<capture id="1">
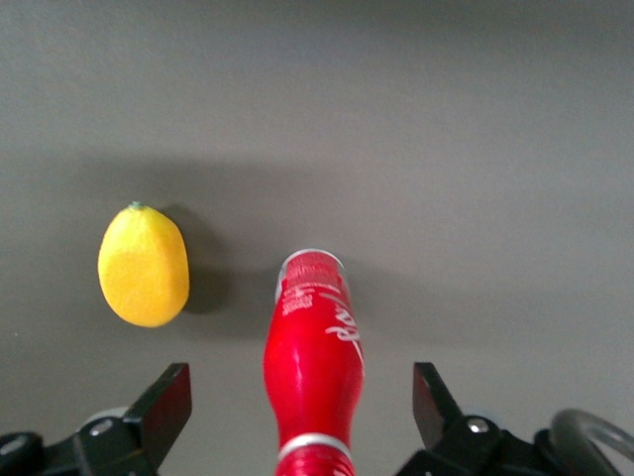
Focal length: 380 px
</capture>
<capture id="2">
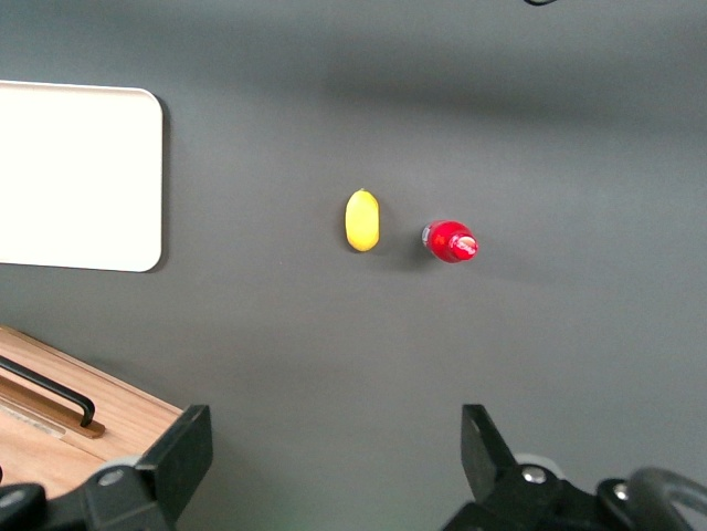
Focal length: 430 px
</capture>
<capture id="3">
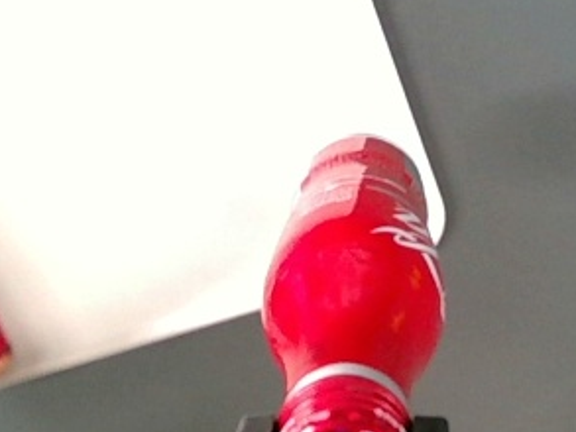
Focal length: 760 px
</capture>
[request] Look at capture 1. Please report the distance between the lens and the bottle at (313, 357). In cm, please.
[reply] About 15.7 centimetres from the camera.
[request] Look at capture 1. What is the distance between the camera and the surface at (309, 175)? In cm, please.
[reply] Somewhere near 25.6 centimetres.
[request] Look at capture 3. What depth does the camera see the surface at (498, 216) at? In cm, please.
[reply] It's 43.9 centimetres away.
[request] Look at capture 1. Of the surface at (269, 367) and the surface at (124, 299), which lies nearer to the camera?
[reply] The closer one is the surface at (269, 367).
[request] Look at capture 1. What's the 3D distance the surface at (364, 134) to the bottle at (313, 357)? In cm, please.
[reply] Roughly 15.3 centimetres in a straight line.
